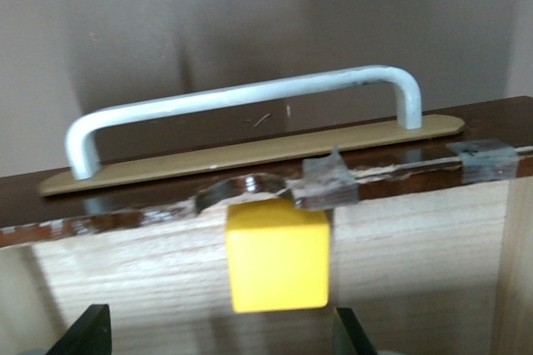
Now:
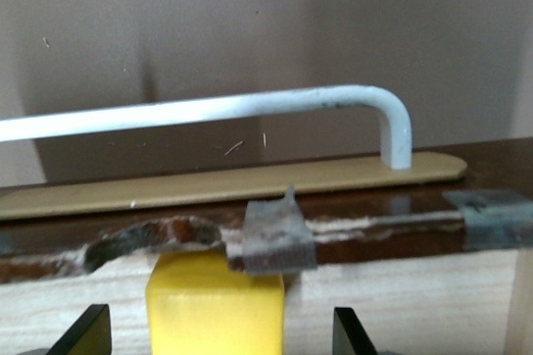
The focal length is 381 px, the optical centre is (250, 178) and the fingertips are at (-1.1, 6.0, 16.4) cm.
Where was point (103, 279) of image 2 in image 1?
[174, 233]
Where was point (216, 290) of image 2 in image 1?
[279, 228]
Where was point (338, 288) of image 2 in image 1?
[364, 229]
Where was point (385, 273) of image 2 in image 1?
[402, 213]
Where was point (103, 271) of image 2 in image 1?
[182, 223]
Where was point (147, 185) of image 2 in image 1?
[218, 153]
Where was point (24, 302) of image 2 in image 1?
[112, 255]
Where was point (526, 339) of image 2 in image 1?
[515, 258]
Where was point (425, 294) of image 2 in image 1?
[434, 229]
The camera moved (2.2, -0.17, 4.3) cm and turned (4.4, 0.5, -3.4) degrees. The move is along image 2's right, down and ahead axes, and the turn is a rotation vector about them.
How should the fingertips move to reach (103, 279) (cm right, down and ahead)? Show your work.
Same point in image 1: (174, 233)
Lens distortion: small
Without the rotation = (174, 233) rotated by (-4.4, -0.5, 3.4) degrees = (165, 259)
Shift in x = 165 − 103 = 62 px
Pixels from centre = 165 − 250 = -85 px
Depth = (focal length × move right − pixels from centre × move ahead) / shift = (381 × 2.2 − (-85) × 4.3) / 62 = (838.2 − (-365.5)) / 62 = 1203.7 / 62 = 19.4 cm
Right of the camera = (x − centre x) × depth / focal length = (103 − 250) × 19.4 / 381 = -7.5 cm
Down from the camera = (y − centre y) × depth / focal length = (279 − 178) × 19.4 / 381 = 5.1 cm
Offset = (right, down, depth) − fingertips = (-7.5, 5.1, 19.4) − (-1.1, 6.0, 16.4) = (-6.4, -0.9, 3.0) cm
Between the fingers? no
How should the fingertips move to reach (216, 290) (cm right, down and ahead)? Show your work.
Same point in image 1: (279, 228)
Lens distortion: small
Without the rotation = (279, 228) rotated by (-4.4, -0.5, 3.4) degrees = (272, 260)
Shift in x = 272 − 216 = 56 px
Pixels from centre = 272 − 250 = 22 px
Depth = (focal length × move right − pixels from centre × move ahead) / shift = (381 × 2.2 − 22 × 4.3) / 56 = (838.2 − 94.6) / 56 = 743.6 / 56 = 13.3 cm
Right of the camera = (x − centre x) × depth / focal length = (216 − 250) × 13.3 / 381 = -1.2 cm
Down from the camera = (y − centre y) × depth / focal length = (290 − 178) × 13.3 / 381 = 3.9 cm
Offset = (right, down, depth) − fingertips = (-1.2, 3.9, 13.3) − (-1.1, 6.0, 16.4) = (-0.1, -2.1, -3.1) cm
Between the fingers? no
